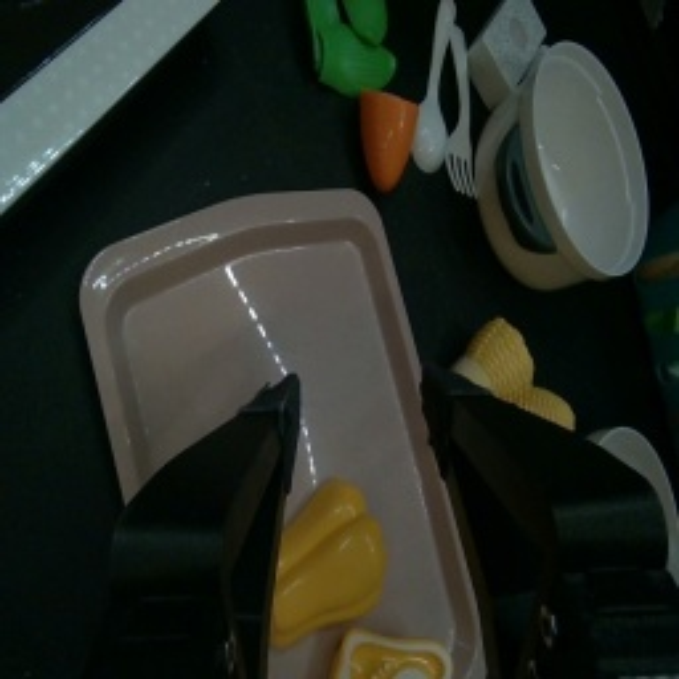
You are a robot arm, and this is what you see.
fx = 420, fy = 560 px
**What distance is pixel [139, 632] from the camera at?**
2.6 in or so.

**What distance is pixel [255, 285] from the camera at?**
8.4 in or so.

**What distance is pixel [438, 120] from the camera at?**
10.9 in or so.

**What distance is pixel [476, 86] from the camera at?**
12.3 in or so.

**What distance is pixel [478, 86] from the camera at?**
12.2 in or so.

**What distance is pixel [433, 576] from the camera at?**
9.2 in or so.

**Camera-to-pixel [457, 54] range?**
Close to 11.9 in.

